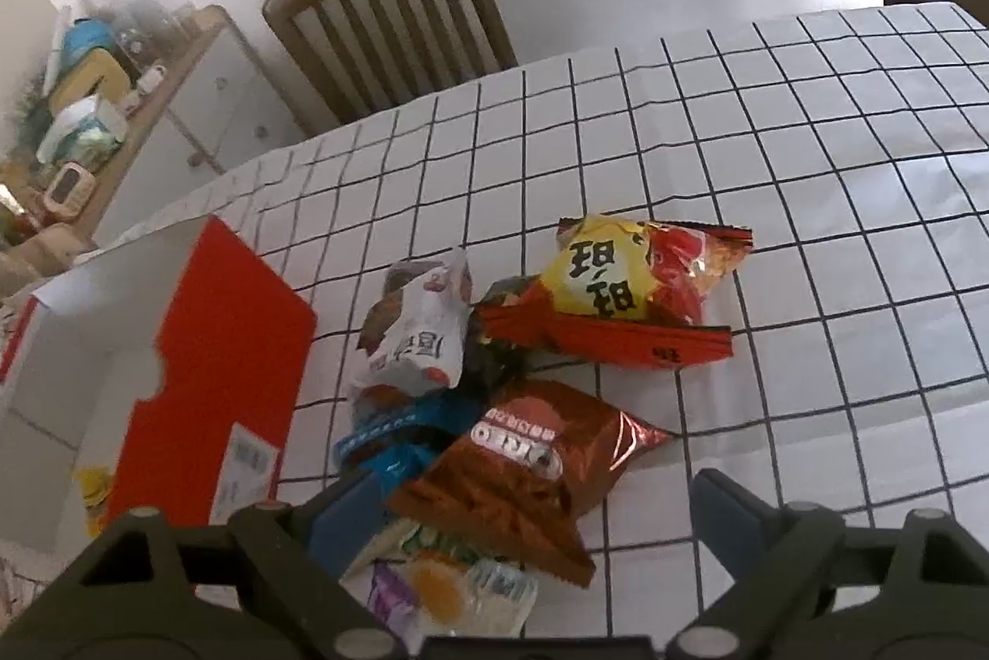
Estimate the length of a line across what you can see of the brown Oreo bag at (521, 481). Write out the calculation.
True size ~ 7.0 cm
Edge pixels: (489, 549), (568, 387)
Apparent size = sqrt((568 - 489)**2 + (549 - 387)**2) = 180 px
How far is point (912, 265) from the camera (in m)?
0.25
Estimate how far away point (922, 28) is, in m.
0.33
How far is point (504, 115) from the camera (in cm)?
40.4
